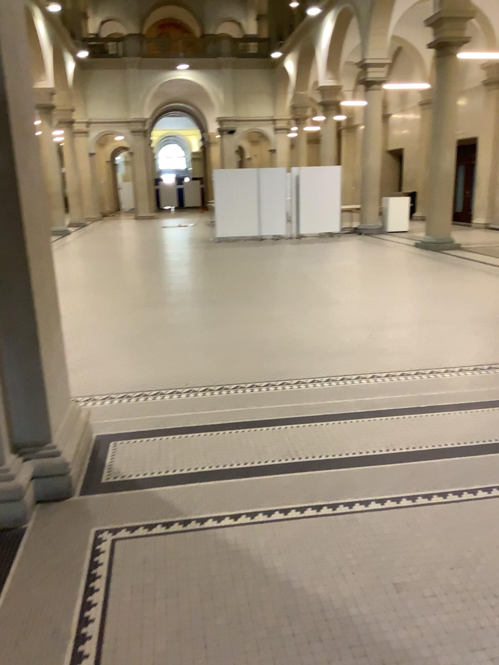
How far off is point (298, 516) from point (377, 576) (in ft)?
1.66

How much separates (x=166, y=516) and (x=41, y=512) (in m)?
0.64

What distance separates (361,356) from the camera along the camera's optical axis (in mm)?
4762

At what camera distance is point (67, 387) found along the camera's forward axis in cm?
387

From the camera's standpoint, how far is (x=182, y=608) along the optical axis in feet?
6.74

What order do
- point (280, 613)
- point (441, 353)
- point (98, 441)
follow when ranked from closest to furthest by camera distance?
point (280, 613)
point (98, 441)
point (441, 353)

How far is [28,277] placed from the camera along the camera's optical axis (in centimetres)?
269

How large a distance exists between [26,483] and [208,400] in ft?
5.36

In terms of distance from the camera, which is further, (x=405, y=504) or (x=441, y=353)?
(x=441, y=353)

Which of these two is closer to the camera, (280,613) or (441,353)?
(280,613)

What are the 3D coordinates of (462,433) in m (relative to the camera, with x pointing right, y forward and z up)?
(1.31, 3.37, -0.67)

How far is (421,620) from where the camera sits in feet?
6.44

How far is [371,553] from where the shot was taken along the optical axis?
2.33 metres

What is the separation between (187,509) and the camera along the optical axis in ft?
8.81

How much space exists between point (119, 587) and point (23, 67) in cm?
241

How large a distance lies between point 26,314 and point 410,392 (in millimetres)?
2727

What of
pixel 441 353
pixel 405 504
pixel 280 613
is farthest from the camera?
pixel 441 353

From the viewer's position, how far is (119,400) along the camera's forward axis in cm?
405

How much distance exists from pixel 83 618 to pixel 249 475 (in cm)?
117

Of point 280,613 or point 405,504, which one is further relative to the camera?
point 405,504

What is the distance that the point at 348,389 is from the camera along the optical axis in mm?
4188

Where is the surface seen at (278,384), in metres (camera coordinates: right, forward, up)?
(0.23, 4.31, -0.46)

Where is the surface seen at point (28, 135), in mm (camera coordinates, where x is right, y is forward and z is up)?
(-1065, 2664, 921)
